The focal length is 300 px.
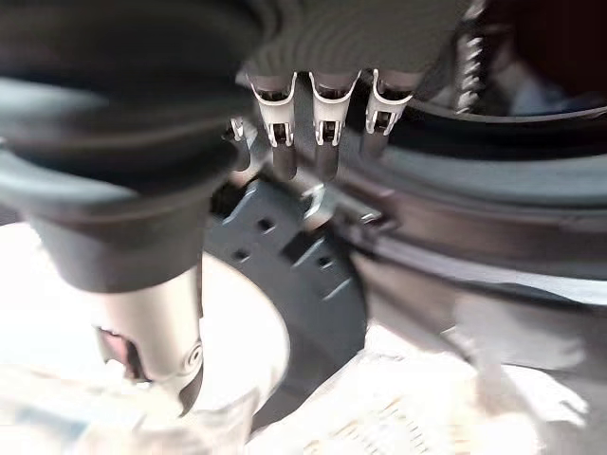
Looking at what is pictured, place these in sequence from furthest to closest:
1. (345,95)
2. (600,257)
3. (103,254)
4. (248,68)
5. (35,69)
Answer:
(600,257)
(345,95)
(248,68)
(103,254)
(35,69)

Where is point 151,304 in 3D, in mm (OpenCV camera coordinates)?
(-34, 16, 75)

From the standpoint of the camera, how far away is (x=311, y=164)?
7.75 inches

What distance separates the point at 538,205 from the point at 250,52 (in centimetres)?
18.6

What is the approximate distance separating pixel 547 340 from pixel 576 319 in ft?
0.07

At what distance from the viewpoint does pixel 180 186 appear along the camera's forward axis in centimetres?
5.8

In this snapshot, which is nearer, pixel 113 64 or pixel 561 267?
pixel 113 64

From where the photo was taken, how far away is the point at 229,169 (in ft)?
0.22

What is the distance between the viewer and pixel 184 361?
0.09 metres

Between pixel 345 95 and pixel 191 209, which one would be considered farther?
pixel 345 95

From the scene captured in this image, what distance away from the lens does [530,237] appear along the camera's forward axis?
6.96 inches

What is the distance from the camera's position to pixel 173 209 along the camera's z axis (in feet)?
0.20

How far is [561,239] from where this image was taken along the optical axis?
0.17m

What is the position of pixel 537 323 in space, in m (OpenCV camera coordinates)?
(0.153, 0.050, 0.184)

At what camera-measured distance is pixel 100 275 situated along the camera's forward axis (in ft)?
0.21

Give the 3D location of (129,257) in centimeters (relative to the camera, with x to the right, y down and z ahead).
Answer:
(-3.3, 0.3, 6.3)

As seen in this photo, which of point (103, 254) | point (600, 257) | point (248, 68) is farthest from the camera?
point (600, 257)

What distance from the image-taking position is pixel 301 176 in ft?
0.66

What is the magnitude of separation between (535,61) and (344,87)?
119mm

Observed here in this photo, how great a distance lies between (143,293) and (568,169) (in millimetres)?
213

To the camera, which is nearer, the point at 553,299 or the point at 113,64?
the point at 113,64

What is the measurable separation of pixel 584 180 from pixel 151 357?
219mm
